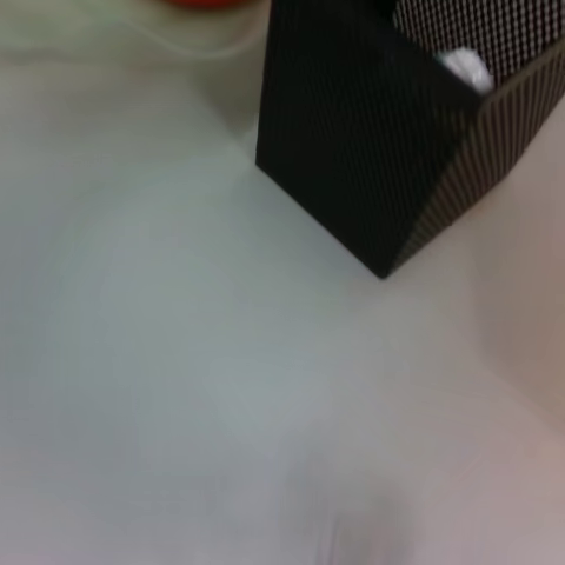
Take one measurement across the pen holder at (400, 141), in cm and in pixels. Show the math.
Actual size ≈ 9.5 cm
Edges: (258, 139), (532, 139)
Apparent size = 532 - 258 = 274 px
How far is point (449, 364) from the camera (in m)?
0.25
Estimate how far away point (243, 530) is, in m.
0.23
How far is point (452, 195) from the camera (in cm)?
23.1
